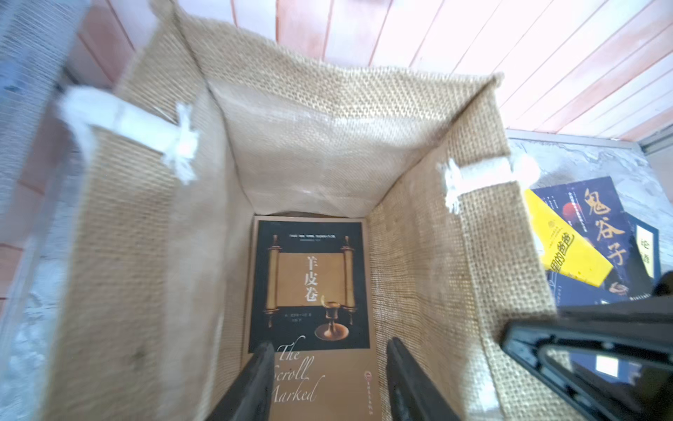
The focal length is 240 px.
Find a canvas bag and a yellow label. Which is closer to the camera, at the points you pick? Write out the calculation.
Canvas bag: pixel (323, 139), depth: about 14.8 cm
Yellow label: pixel (571, 258), depth: about 36.3 cm
Depths: 14.8 < 36.3
Closer: canvas bag
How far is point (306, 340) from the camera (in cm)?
24.4
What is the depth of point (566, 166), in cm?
46.6
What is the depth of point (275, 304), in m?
0.249
